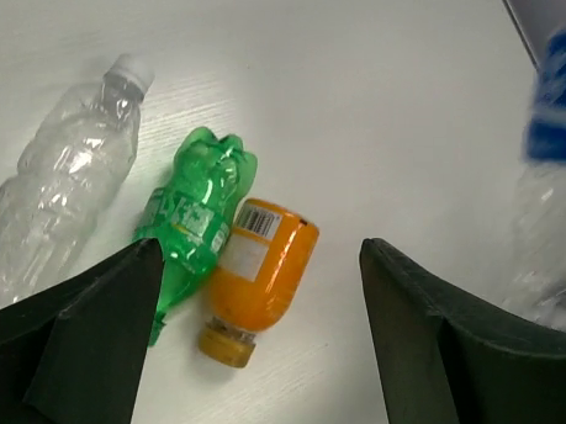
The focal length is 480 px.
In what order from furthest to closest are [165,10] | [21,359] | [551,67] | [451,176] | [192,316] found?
[451,176]
[165,10]
[192,316]
[551,67]
[21,359]

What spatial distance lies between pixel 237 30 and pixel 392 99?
18.5cm

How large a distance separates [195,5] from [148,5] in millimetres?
44

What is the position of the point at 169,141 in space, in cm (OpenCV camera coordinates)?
(-9.3, -5.8, 39.3)

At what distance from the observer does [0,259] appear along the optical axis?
0.928 feet

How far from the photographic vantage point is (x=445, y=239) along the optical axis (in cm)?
51.3

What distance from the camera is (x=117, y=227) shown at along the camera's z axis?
0.360 metres

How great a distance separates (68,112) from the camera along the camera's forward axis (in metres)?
0.325

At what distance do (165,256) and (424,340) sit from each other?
25.8cm

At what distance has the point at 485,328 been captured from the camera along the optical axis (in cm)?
7.8

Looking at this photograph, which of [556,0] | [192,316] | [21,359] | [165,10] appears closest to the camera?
[21,359]

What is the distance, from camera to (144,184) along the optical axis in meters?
0.377

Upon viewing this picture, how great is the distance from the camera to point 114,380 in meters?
0.109

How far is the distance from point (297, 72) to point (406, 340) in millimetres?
403

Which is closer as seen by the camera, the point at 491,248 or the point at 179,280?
the point at 179,280

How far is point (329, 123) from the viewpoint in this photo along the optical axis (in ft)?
1.551

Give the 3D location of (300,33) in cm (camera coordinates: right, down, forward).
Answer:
(1.7, -18.0, 47.9)

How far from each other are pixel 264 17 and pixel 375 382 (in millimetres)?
357

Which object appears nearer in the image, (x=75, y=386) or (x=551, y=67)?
(x=75, y=386)

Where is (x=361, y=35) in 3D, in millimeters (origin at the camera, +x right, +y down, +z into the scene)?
(86, -193, 520)

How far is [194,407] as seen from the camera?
36.0 centimetres

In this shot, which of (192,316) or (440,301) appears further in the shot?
(192,316)

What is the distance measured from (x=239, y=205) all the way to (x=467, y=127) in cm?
32.0
